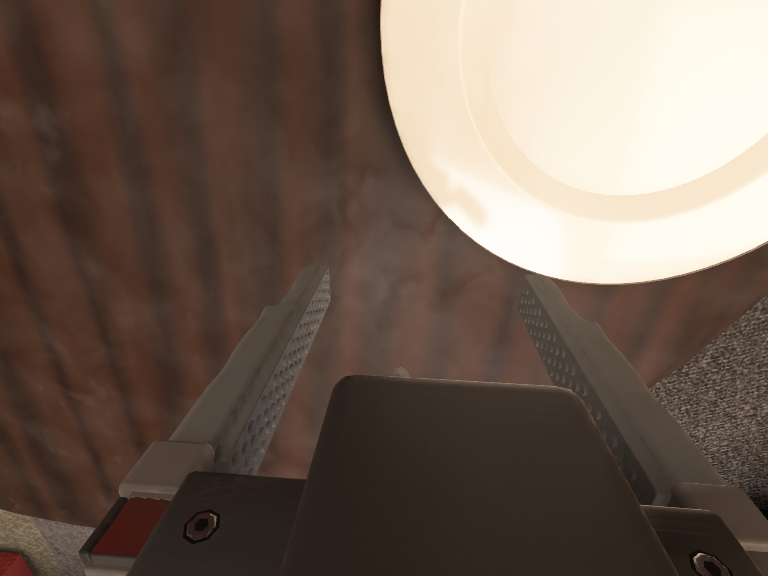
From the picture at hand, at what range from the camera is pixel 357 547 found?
0.031 m

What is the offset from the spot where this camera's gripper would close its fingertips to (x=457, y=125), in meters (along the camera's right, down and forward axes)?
(0.020, -0.083, 0.032)

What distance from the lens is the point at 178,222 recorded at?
24.7cm

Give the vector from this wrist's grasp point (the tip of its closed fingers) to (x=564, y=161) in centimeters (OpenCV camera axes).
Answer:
(7.9, -6.8, 4.2)

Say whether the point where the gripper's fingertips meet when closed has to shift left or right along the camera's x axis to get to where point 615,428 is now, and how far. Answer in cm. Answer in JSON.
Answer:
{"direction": "right", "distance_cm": 3.4}

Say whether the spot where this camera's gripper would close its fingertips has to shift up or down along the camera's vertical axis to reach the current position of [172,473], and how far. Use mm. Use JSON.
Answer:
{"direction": "down", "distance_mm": 33}

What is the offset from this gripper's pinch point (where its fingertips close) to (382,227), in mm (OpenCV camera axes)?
(-18, -37, 71)

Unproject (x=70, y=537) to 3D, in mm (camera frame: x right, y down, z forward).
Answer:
(-982, 782, 1228)

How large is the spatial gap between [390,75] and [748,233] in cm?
20.9

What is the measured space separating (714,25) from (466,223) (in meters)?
0.141

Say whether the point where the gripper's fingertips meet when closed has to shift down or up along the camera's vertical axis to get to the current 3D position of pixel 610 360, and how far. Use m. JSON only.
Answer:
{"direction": "down", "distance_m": 0.020}

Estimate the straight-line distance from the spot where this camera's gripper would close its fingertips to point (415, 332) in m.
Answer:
0.106

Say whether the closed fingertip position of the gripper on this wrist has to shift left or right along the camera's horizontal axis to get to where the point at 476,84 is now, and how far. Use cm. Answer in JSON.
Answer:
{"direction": "right", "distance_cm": 2.9}

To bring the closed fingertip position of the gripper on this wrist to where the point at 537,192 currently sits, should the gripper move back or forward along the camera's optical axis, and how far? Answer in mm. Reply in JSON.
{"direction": "forward", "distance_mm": 45}

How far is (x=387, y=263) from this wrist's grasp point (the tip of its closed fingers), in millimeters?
83

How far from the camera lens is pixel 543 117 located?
201 millimetres

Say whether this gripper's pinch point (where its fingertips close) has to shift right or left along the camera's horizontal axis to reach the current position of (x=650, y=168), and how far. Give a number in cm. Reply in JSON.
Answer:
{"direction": "right", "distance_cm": 12.4}

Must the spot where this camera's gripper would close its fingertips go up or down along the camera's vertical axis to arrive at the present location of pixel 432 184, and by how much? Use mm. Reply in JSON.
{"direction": "up", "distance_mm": 56}

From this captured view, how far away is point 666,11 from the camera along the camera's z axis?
179 millimetres

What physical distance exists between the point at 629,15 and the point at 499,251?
12.3 centimetres
